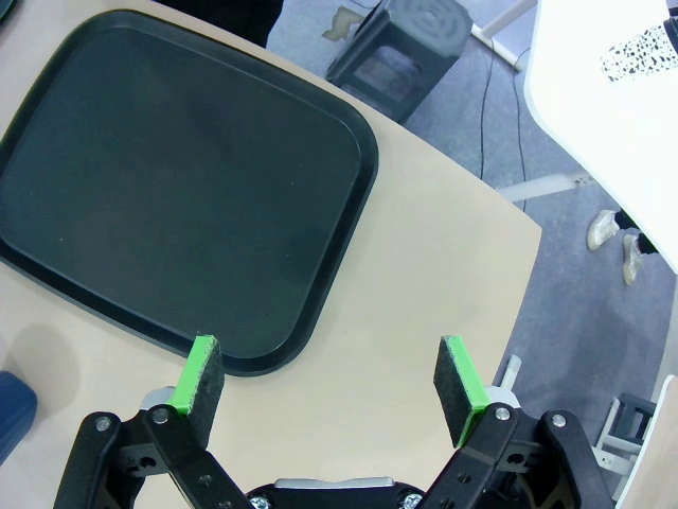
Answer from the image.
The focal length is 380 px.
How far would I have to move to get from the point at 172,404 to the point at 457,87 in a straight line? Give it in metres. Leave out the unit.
1.646

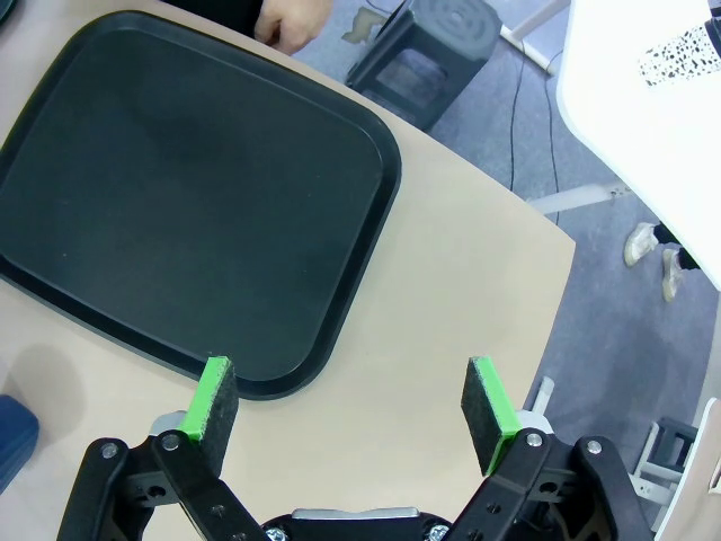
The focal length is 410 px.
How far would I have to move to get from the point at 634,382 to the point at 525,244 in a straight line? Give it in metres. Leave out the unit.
1.785

